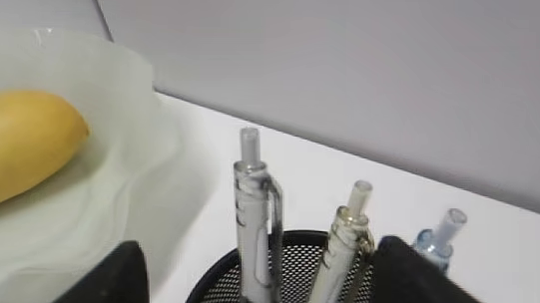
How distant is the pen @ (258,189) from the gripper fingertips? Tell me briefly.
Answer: The gap is 28 millimetres.
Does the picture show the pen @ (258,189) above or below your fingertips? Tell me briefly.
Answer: The pen @ (258,189) appears above the fingertips in the picture.
